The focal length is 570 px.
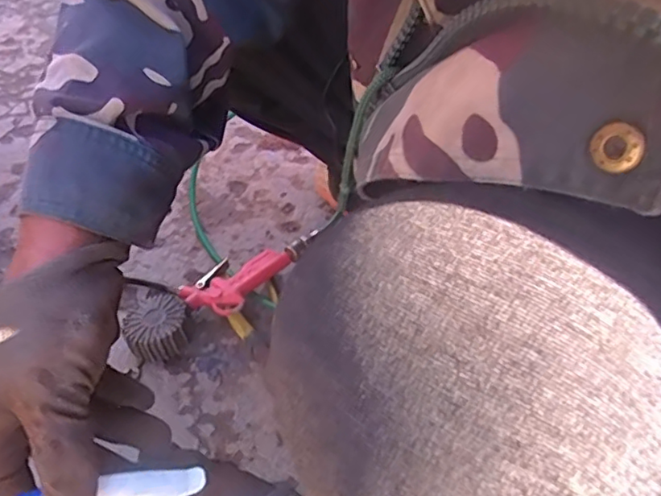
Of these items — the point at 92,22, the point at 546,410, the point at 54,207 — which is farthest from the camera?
the point at 92,22

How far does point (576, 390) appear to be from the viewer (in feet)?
0.422

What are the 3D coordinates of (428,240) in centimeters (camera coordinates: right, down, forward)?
(2.5, -0.2, 14.8)

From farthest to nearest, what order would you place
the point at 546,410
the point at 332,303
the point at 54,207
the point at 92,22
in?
the point at 92,22
the point at 54,207
the point at 332,303
the point at 546,410

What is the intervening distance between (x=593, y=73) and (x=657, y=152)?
0.085 feet

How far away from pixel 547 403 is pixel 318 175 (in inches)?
27.05

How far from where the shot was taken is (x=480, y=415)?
0.131 m

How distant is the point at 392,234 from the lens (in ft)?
0.501

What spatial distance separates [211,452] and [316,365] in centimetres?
43.9

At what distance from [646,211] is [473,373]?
0.211ft

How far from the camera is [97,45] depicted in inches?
12.55

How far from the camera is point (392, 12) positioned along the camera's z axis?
0.762 feet

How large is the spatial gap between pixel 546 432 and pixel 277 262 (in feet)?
1.821

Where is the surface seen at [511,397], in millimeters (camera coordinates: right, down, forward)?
(41, 34, 129)

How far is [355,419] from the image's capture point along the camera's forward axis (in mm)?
143

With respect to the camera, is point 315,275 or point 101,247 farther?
point 101,247

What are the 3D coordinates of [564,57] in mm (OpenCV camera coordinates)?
(62, -51, 151)

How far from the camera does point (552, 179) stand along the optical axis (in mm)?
164

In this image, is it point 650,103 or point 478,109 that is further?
point 478,109

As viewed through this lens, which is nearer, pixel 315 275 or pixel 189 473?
pixel 315 275

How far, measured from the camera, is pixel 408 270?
0.144 meters

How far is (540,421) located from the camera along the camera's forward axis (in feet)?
0.421

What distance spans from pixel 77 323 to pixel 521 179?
217mm
